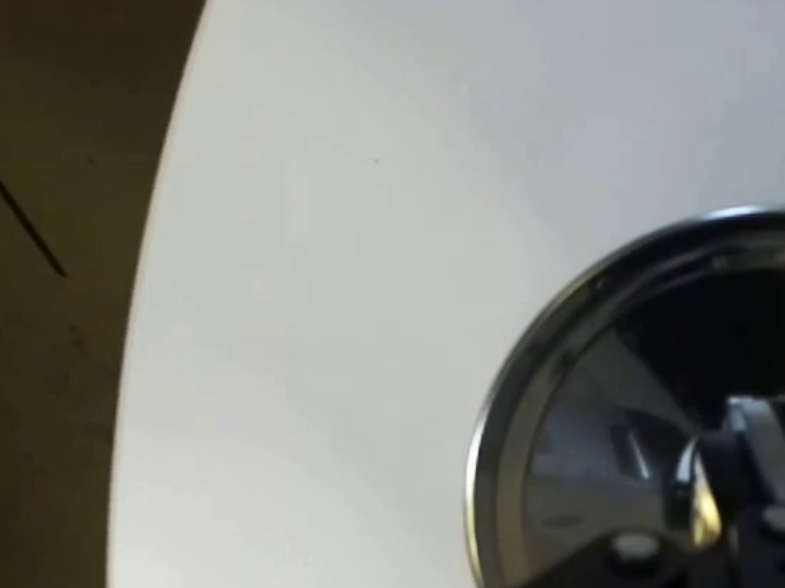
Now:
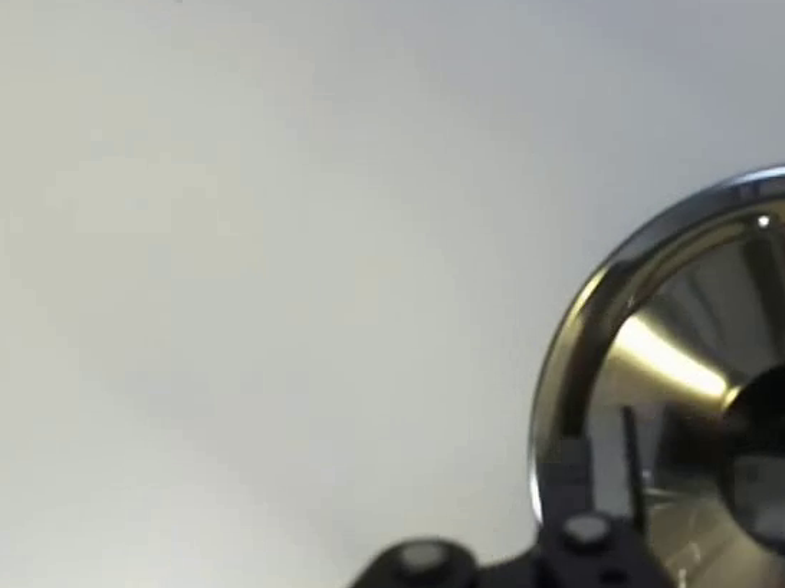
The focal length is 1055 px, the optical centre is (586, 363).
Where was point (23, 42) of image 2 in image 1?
[255, 162]
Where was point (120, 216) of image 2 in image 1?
[308, 307]
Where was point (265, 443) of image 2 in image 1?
[391, 499]
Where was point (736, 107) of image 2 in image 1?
out of view
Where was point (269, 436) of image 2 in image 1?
[395, 494]
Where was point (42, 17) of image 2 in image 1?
[274, 146]
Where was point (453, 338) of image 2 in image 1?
hidden
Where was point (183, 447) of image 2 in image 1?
[326, 491]
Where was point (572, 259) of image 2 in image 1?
hidden
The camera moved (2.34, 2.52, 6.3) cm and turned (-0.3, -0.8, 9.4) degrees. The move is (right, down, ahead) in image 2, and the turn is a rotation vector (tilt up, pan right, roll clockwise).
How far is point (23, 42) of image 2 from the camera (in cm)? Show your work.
In image 1: (255, 162)
Lens distortion: small
Corrected for the turn = (255, 162) rotated by (0.3, 0.8, -9.4) degrees = (242, 213)
Shift in x = 242 - 23 = 219 px
Pixels from centre = 242 - 586 = -344 px
Depth = (focal length × move right - pixels from centre × move ahead) / shift = (1055 × 2.34 - (-344) × 6.3) / 219 = (2468.7 - (-2167.2)) / 219 = 4635.9 / 219 = 21.2 cm
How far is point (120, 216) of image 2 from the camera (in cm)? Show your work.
In image 1: (308, 307)
Lens distortion: small
Corrected for the turn = (308, 307) rotated by (0.3, 0.8, -9.4) degrees = (318, 346)
Shift in x = 318 - 120 = 198 px
Pixels from centre = 318 - 586 = -268 px
Depth = (focal length × move right - pixels from centre × move ahead) / shift = (1055 × 2.34 - (-268) × 6.3) / 198 = (2468.7 - (-1688.4)) / 198 = 4157.1 / 198 = 21.0 cm
